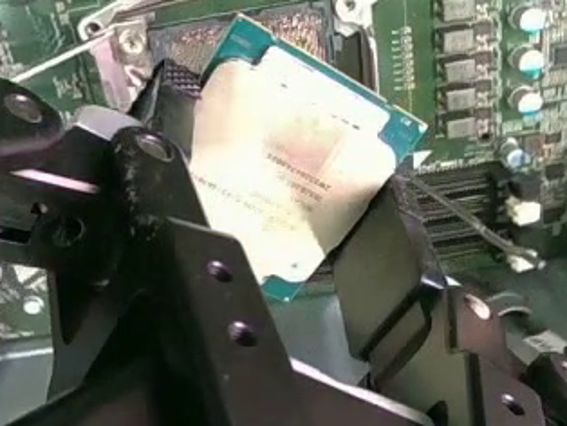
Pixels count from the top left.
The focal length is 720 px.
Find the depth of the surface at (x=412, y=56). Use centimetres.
24.5 cm.

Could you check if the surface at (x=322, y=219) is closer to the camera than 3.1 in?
No.

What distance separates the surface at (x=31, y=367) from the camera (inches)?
11.0 in.

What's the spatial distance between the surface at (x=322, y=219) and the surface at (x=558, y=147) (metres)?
0.147 m.

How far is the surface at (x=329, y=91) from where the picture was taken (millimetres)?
145 mm.

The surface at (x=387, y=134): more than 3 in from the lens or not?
Yes.

